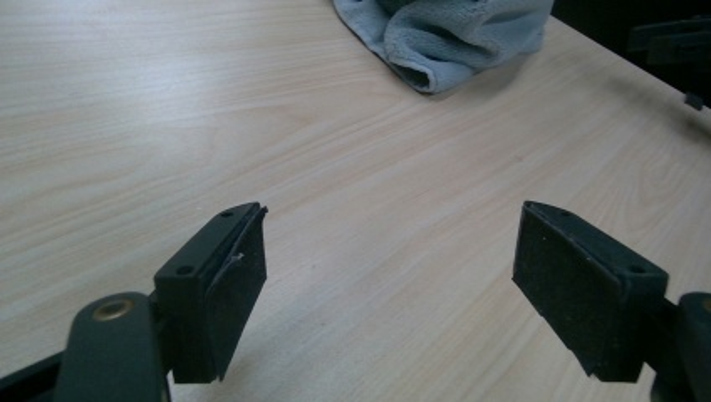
Question: Would the point at (140,178) be more than 30 cm from the camera in this shot? Return a boolean.
Answer: false

Question: Compute the depth difference, the point at (193,87) minus the point at (658,359). (Unit: centimeters) Number only.
Answer: 14.8

Question: Looking at this photo, what's the depth of the towel at (445,37)? (Unit: centimeters) Number only.
Answer: 28.7

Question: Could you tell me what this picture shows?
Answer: It shows an open pair of dark gripper jaws above a pale wood-grain surface, with a crumpled fuzzy cloth near the top and a dark object in the upper right corner.

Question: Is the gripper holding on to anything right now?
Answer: No, its jaws are open with nothing between them.

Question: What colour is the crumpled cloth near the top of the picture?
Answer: The cloth is a greyish blue.

Question: Depth of the point at (421,30) from the viewer? (Unit: centimeters) Number only.
Answer: 28.7

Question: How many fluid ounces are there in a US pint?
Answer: 16 fluid ounces

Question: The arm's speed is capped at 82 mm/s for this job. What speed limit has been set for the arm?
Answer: 82 mm/s

